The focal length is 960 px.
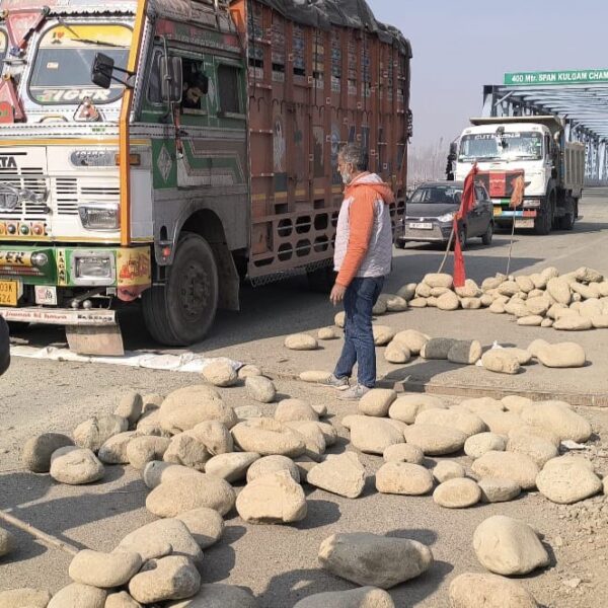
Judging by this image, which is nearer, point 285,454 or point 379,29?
point 285,454

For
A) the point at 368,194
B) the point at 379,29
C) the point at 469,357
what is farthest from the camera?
the point at 379,29

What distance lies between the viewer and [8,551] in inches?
174

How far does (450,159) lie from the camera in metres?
26.9

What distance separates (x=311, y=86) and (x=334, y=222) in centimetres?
181

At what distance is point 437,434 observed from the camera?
5953 mm

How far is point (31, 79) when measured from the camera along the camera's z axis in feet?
29.0

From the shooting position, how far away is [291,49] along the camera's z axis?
1094cm

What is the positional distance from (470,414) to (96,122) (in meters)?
4.25

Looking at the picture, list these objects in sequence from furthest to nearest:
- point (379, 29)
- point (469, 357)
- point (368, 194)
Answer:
point (379, 29) > point (469, 357) > point (368, 194)

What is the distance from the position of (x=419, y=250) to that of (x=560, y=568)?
1736 centimetres

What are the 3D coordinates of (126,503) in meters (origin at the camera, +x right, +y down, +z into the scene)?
(-0.96, 1.08, 5.20)

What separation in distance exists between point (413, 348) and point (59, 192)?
352cm

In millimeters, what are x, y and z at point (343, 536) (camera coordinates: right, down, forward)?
(176, 1050, 4336)

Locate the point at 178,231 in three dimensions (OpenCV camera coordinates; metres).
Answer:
(-1.17, -0.68, 9.00)

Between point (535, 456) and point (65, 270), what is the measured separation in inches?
184

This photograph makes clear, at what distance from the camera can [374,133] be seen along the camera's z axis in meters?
13.5

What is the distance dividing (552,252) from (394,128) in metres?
7.63

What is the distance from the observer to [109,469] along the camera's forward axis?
18.8 feet

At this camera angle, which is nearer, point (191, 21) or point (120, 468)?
point (120, 468)

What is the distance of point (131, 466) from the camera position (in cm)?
574

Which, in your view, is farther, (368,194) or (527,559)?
(368,194)

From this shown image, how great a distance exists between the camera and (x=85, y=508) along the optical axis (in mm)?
5137
